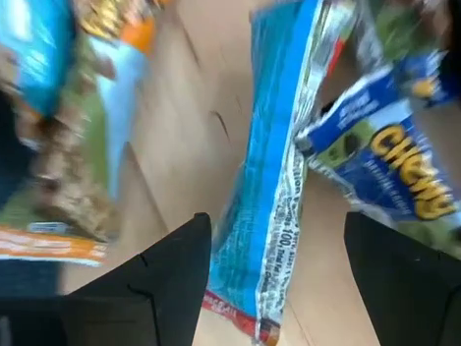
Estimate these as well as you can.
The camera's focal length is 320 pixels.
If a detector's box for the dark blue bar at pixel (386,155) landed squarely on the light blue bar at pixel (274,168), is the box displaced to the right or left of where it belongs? left
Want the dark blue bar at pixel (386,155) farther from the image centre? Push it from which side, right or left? left
